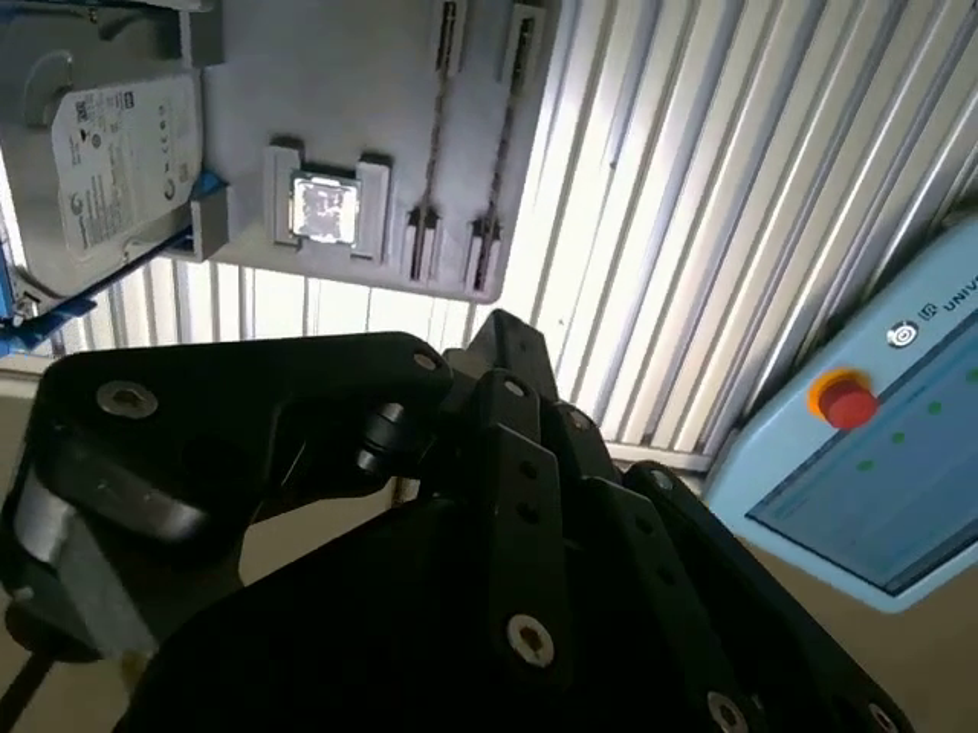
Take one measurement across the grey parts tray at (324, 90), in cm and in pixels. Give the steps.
True size ≈ 17.0 cm
Opposite edges: (205, 104), (529, 153)
Apparent size = √((529 - 205)² + (153 - 104)²) = 328 px
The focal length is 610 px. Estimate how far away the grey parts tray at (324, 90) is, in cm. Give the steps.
Depth = focal length × true size / apparent size = 610 × 17.0 / 328 = 31.6 cm
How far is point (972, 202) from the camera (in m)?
0.35
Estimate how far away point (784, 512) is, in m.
0.42
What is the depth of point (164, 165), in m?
0.28
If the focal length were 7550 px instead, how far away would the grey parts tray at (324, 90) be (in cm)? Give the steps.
Depth = focal length × true size / apparent size = 7550 × 17.0 / 328 = 391.3 cm
